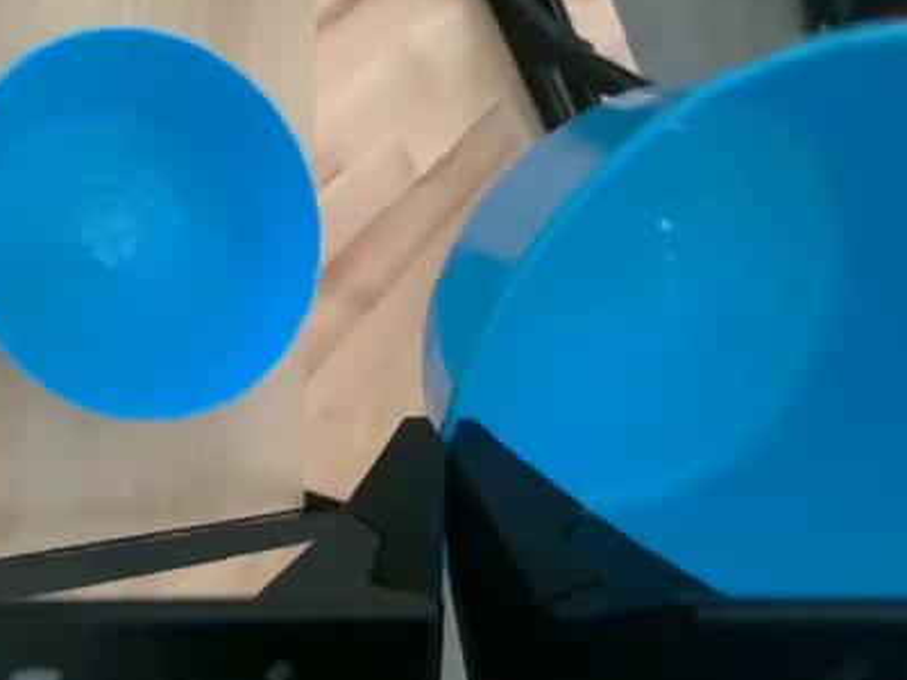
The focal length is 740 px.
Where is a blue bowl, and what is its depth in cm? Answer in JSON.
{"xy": [137, 230], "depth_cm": 25.8}
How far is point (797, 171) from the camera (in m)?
0.144
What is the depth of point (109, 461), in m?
0.261
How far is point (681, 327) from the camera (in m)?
0.157
